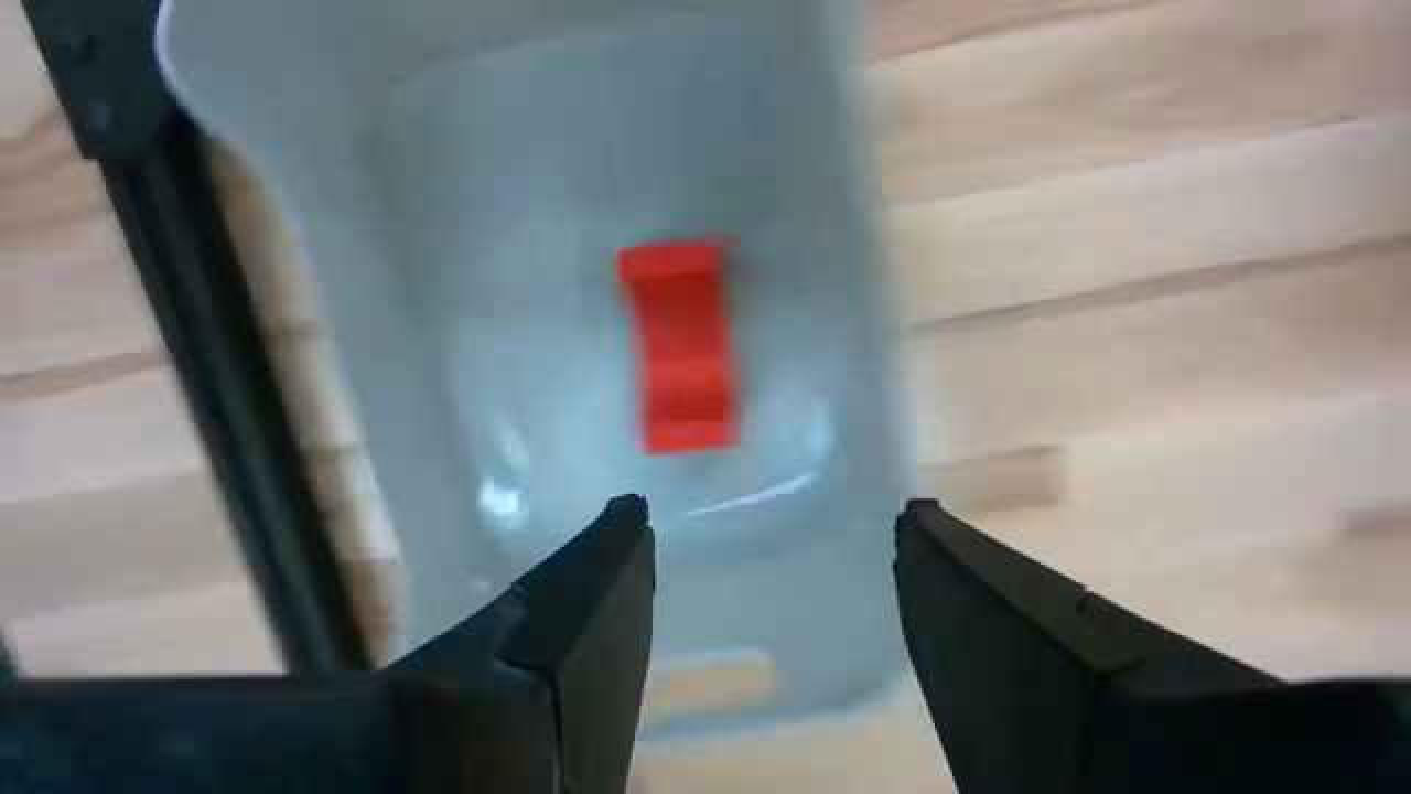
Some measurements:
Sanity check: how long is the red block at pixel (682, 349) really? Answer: about 6.3cm
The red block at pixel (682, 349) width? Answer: about 2.9cm
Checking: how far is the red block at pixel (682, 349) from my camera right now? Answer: about 22.0cm
